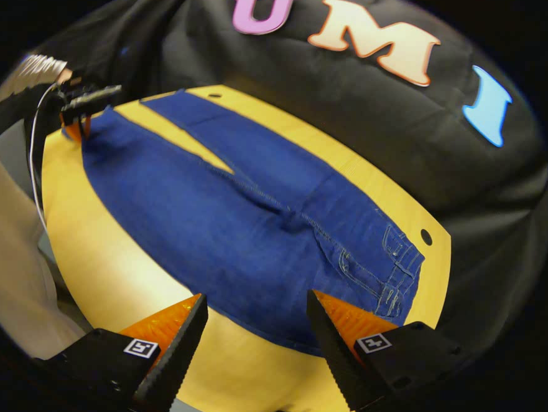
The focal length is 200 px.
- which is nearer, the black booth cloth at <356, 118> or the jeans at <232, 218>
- The closer one is the jeans.
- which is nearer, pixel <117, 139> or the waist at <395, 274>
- The closer one is the waist at <395, 274>.
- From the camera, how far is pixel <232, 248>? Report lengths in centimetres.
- Maybe 25.8 centimetres.
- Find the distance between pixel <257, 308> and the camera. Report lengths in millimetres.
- I'd estimate 213 millimetres.
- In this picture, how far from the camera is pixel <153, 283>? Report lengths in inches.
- Pixel <153, 283> sits about 7.7 inches away.
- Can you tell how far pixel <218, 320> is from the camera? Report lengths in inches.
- It's 7.6 inches away.
